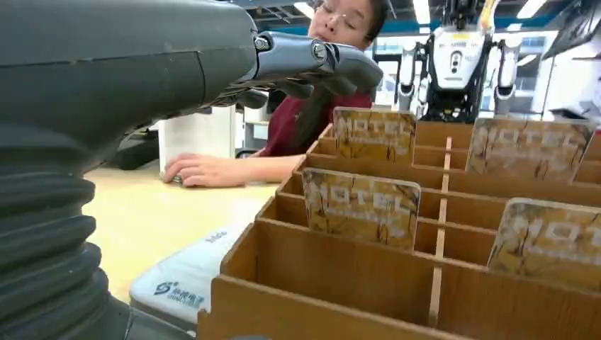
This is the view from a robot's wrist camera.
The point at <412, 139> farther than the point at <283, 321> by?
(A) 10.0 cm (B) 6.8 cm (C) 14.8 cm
B
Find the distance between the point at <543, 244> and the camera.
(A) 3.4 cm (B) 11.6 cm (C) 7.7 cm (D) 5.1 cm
B
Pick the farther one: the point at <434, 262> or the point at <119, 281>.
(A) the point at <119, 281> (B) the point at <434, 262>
A
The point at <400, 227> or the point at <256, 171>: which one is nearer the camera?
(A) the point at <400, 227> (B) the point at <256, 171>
A
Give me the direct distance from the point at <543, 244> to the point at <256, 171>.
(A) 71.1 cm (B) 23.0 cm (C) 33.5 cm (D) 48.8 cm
D
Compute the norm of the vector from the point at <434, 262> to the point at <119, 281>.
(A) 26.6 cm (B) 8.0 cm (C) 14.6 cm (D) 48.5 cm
A
